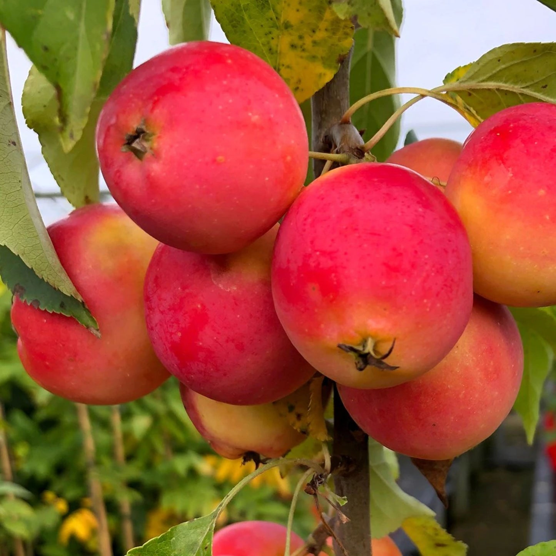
* **distance between the crab apple @ 372,274 and the green leaf @ 372,81 (inches):** 4
